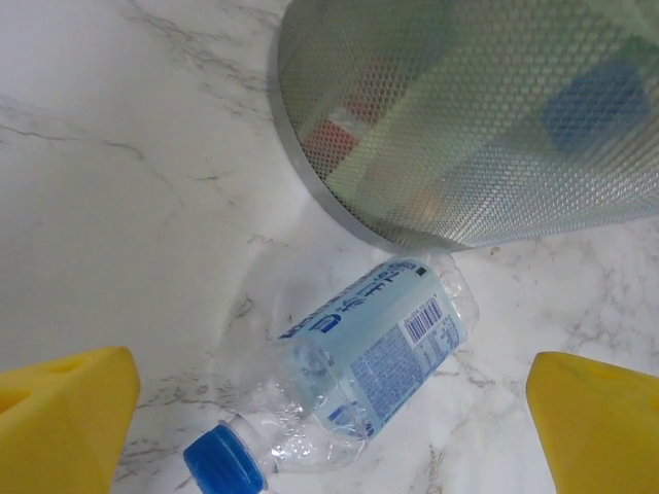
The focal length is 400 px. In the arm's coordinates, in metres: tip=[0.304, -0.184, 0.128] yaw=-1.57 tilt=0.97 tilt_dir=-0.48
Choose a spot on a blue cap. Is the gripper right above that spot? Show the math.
Blue cap: pixel (222, 467)
Where the gripper would land: (193, 368)
Gap right in the picture ≈ 0.004 m
Gap up in the picture ≈ -0.035 m
Picture right, in the arm's axes = (cos(yaw), sin(yaw)) = (cos(-1.57), sin(-1.57)) = (0.001, -1.000)
Picture up, in the arm's axes = (-sin(yaw), cos(yaw)) = (1.000, 0.001)
Move = gap right × picture right + gap up × picture up = 0.004 × (0.001, -1.000) + (-0.035) × (1.000, 0.001) = (-0.035, -0.004) m
Goal = tip + move = (0.304, -0.184) + (-0.035, -0.004) = (0.269, -0.188) m
Length of the move = √((-0.035)² + (-0.004)²) = 0.035 m
Lined up (within 0.02 m)? 0.035 ≥ 0.02, so no
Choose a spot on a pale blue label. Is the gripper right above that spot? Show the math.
Pale blue label: pixel (389, 328)
Where the gripper would land: (193, 368)
Gap right in the picture ≈ 0.073 m
Gap up in the picture ≈ 0.019 m
Picture right, in the arm's axes = (cos(yaw), sin(yaw)) = (cos(-1.57), sin(-1.57)) = (0.001, -1.000)
Picture up, in the arm's axes = (-sin(yaw), cos(yaw)) = (1.000, 0.001)
Move = gap right × picture right + gap up × picture up = 0.073 × (0.001, -1.000) + 0.019 × (1.000, 0.001) = (0.019, -0.073) m
Goal = tip + move = (0.304, -0.184) + (0.019, -0.073) = (0.323, -0.257) m
Length of the move = √(0.019² + (-0.073)²) = 0.075 m
Lined up (within 0.02 m)? 0.075 ≥ 0.02, so no
